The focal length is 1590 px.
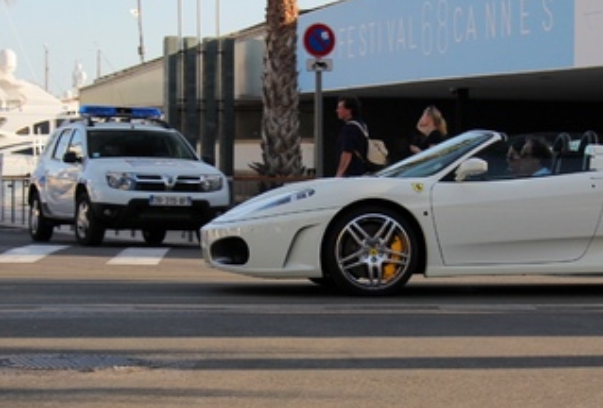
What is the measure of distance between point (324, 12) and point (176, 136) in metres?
15.8

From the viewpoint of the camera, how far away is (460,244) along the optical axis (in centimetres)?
1237

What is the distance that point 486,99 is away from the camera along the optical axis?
3840cm

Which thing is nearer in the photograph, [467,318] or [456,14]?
[467,318]

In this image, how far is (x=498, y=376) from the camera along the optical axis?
8.34 meters

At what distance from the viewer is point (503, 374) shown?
8.40 m

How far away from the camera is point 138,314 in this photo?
1101cm

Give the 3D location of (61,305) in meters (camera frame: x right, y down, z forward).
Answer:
(-1.74, 0.73, 11.64)

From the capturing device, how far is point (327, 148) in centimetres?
4262

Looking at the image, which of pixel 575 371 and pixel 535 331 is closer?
pixel 575 371

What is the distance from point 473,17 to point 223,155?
1671cm

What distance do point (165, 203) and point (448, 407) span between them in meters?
13.1

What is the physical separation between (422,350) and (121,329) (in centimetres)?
205

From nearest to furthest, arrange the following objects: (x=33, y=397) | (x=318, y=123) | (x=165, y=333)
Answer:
(x=33, y=397) < (x=165, y=333) < (x=318, y=123)

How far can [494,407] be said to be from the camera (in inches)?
294

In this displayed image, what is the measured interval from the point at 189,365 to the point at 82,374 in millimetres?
620

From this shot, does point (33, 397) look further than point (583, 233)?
No

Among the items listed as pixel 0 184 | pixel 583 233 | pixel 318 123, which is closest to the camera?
pixel 583 233

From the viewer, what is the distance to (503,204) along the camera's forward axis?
40.6 feet

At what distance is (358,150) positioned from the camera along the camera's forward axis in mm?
18825

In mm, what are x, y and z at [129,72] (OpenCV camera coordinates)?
(-6092, -4659, 56503)

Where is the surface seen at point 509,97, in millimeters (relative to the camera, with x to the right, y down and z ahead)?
(4922, -2529, 37380)

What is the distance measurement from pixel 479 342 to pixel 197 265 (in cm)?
767
